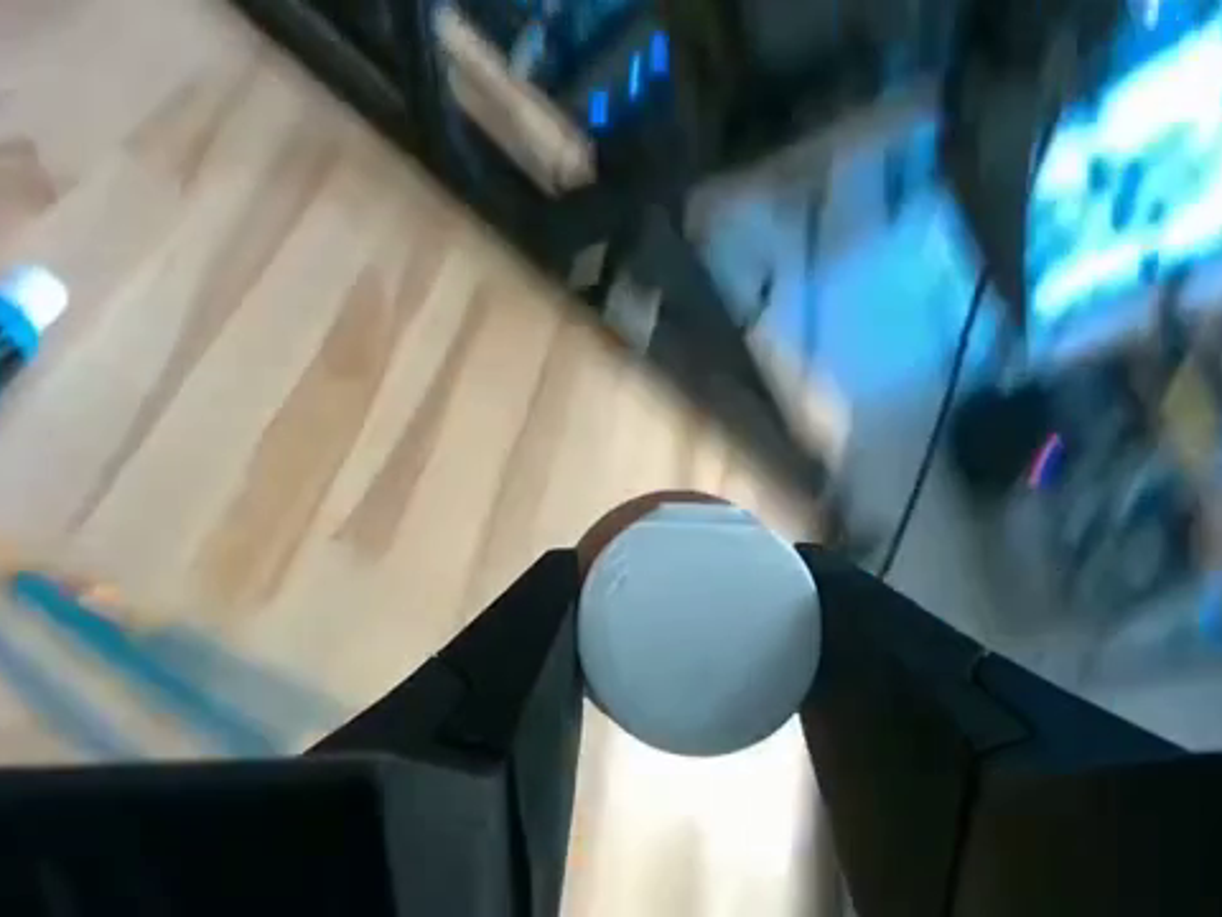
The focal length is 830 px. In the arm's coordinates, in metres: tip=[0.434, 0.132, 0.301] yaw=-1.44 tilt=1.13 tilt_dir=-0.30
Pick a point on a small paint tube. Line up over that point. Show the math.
Small paint tube: pixel (696, 627)
Where the gripper would land: (90, 857)
Gap right in the image ≈ -0.011 m (as if seen from straight overhead; perspective puts the point's pixel right of the landing spot)
Gap up in the image ≈ -0.010 m (as if seen from straight overhead; perspective puts the point's pixel above the landing spot)
Image right, in the arm's axes = (cos(yaw), sin(yaw)) = (cos(-1.44), sin(-1.44)) = (0.130, -0.991)
Image up, in the arm's axes = (-sin(yaw), cos(yaw)) = (0.991, 0.130)
Move = gap right × image right + gap up × image up = -0.011 × (0.130, -0.991) + (-0.010) × (0.991, 0.130) = (-0.011, 0.010) m
Goal = tip + move = (0.434, 0.132) + (-0.011, 0.010) = (0.423, 0.142) m
Length of the move = √((-0.011)² + 0.010²) = 0.015 m
Already lined up (within 0.02 m)? 0.015 < 0.02, so yes
